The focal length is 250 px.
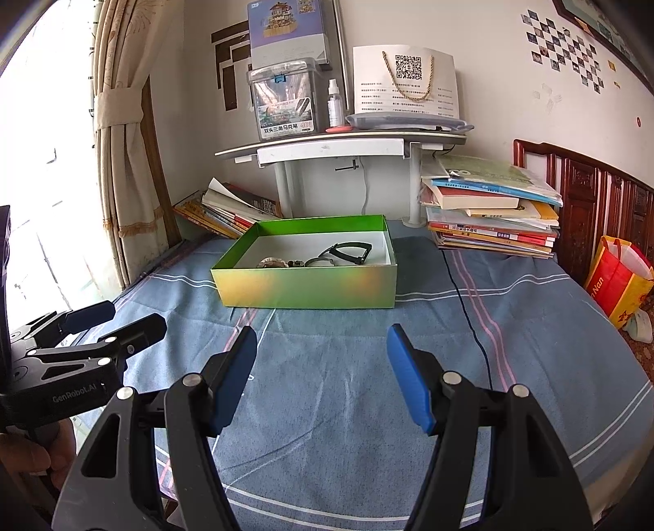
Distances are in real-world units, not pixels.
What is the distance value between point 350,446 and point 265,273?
0.811 feet

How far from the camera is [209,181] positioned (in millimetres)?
730

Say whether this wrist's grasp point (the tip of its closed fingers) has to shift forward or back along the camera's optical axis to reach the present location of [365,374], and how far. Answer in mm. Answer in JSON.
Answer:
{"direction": "forward", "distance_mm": 133}

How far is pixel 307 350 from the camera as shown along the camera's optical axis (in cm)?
30.3

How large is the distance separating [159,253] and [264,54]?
57.9 cm

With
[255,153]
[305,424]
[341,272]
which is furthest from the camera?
[255,153]

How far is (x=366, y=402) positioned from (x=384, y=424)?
32mm

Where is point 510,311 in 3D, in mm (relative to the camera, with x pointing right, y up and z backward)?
(279, -70, -295)

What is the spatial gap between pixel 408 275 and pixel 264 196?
1.664 feet

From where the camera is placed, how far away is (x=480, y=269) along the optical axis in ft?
1.309

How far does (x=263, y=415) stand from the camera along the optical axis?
8.79 inches

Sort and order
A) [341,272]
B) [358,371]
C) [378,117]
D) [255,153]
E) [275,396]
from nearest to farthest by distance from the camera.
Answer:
[275,396]
[358,371]
[341,272]
[378,117]
[255,153]

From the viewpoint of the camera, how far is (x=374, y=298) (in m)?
0.346

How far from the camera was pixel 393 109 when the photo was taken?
45.3cm

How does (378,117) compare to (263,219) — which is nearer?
(378,117)

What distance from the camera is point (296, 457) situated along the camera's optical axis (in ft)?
0.592

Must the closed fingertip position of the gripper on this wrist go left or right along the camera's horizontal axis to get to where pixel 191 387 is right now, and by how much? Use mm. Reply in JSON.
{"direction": "left", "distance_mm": 45}

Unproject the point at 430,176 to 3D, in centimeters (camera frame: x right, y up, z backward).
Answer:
(19.5, 16.3, -41.2)

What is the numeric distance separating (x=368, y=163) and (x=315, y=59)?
0.317 m

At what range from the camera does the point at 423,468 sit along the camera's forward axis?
0.505 feet

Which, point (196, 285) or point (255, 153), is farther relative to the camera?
point (196, 285)

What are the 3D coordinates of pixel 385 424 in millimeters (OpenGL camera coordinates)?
(60, -154, -203)

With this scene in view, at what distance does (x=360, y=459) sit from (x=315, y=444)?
0.148 ft

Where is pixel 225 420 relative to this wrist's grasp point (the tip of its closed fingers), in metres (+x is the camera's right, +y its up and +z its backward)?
(-0.034, -0.016, 0.061)

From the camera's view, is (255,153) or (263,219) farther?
(263,219)

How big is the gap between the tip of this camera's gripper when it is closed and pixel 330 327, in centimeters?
21.1

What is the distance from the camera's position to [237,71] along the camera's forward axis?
0.543 metres
